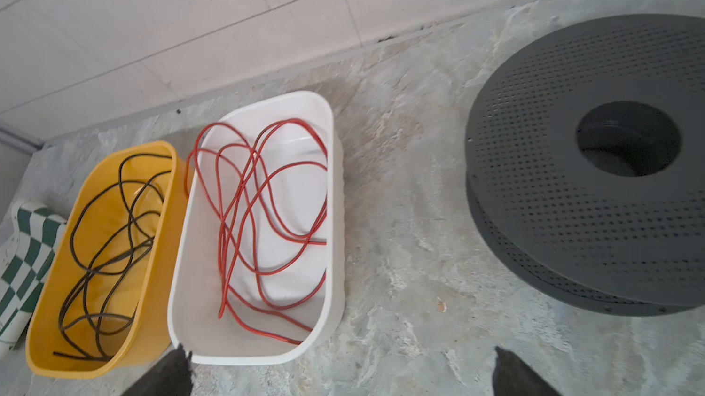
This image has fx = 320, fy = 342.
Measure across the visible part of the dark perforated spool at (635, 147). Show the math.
Real span ≈ 20.7 cm
Edges: (635, 14), (635, 316)
Span in the image = 316 - 14 = 302 px
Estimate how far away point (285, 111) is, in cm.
36.2
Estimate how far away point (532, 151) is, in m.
0.228
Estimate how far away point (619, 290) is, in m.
0.181
